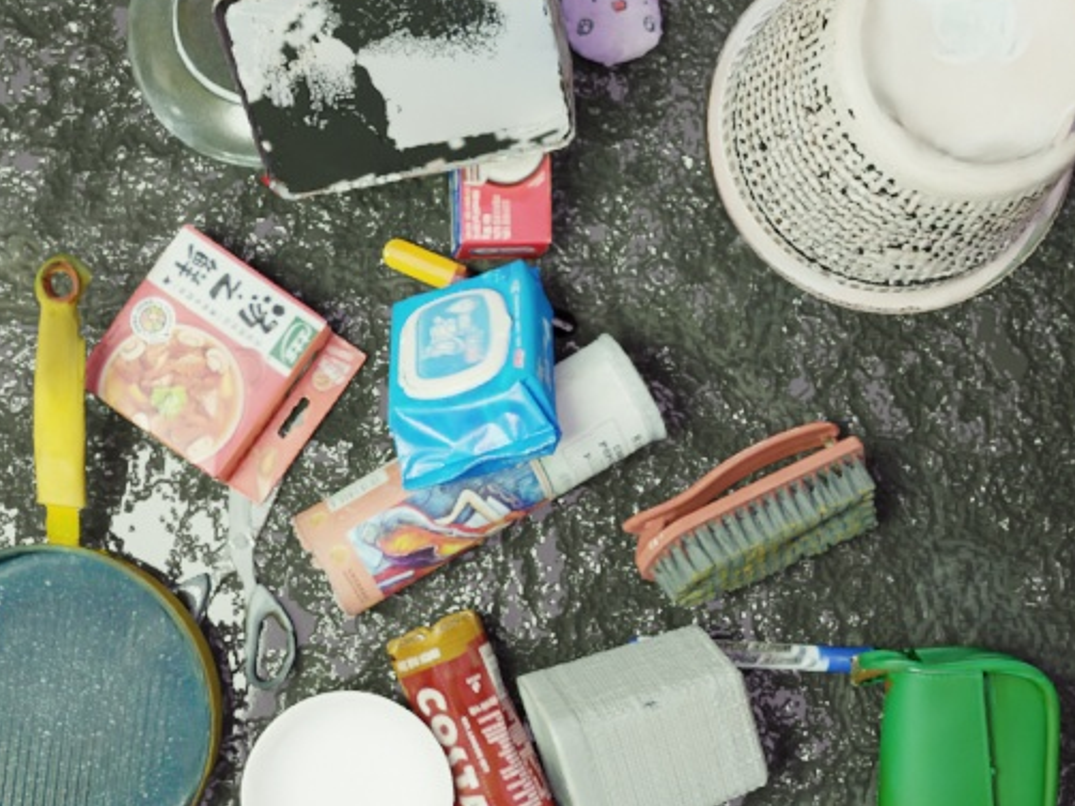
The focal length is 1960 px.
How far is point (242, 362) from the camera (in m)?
1.122
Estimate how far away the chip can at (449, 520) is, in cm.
113.8
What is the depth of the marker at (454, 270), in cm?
117.2
